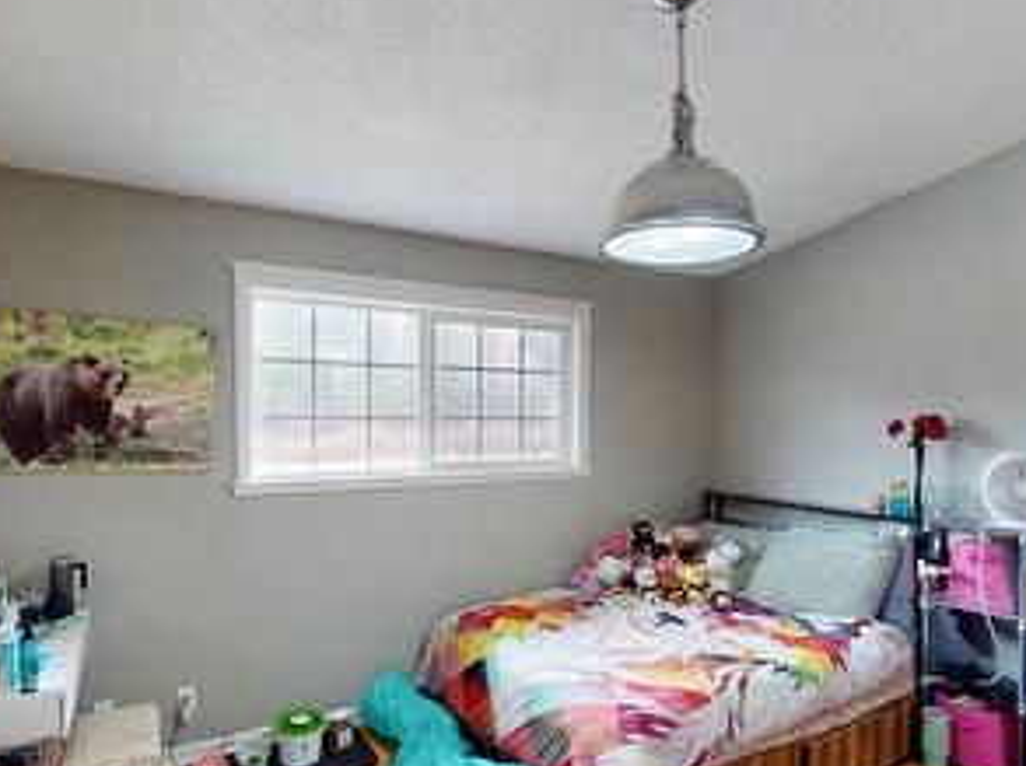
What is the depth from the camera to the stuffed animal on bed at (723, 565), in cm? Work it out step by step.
Edge pixels: (730, 537), (712, 593)
Real size across the line of sight ≈ 29.7 cm
Size in pixels = √((730 − 712)² + (593 − 537)²) = 59 px
Focal length ≈ 640 px
Depth = focal length × real size / size in pixels = 640 × 29.7 / 59 = 322.2 cm
